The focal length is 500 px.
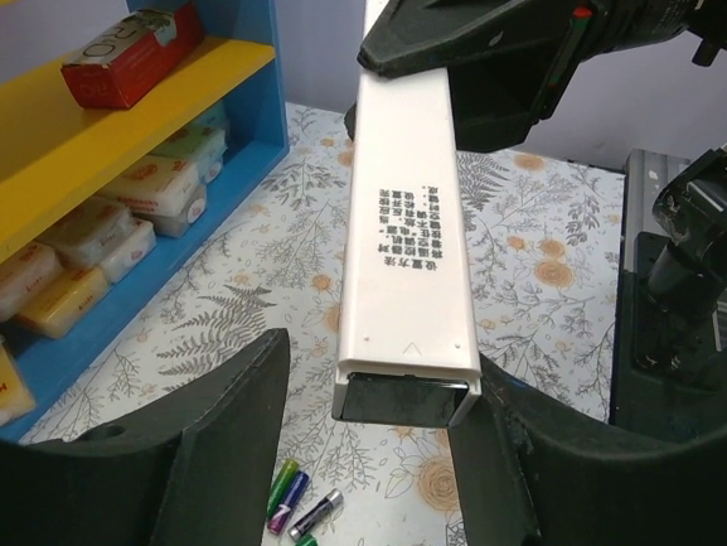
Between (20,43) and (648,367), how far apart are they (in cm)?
90.2

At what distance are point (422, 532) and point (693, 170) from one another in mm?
354

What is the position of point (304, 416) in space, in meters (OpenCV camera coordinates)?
(-0.047, 0.114, 0.390)

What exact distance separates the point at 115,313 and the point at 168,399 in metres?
0.405

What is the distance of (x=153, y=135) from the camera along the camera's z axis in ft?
1.396

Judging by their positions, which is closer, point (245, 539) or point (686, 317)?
point (245, 539)

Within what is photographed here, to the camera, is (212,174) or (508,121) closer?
(508,121)

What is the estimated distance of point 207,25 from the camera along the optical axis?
0.580 m

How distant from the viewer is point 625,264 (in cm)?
52.4

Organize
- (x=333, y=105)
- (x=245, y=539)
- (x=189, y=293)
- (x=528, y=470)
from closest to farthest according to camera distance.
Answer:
(x=528, y=470) < (x=245, y=539) < (x=189, y=293) < (x=333, y=105)

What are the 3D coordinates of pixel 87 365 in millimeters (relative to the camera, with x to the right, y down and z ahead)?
(-236, 79, 420)

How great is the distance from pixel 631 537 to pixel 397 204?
0.286 feet

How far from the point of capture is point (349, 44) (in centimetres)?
73.5

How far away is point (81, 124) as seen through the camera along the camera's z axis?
432 mm

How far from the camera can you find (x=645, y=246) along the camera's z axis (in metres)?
0.533

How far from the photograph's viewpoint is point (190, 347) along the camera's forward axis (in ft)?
1.438

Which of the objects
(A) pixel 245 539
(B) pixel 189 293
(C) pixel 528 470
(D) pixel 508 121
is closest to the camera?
(C) pixel 528 470

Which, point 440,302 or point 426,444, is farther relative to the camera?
point 426,444

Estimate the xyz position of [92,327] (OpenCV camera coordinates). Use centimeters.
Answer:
(-24.1, 4.8, 43.7)

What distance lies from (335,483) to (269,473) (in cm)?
25.6

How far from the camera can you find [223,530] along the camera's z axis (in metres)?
0.082

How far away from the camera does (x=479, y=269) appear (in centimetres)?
51.5

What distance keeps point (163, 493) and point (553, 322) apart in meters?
0.456
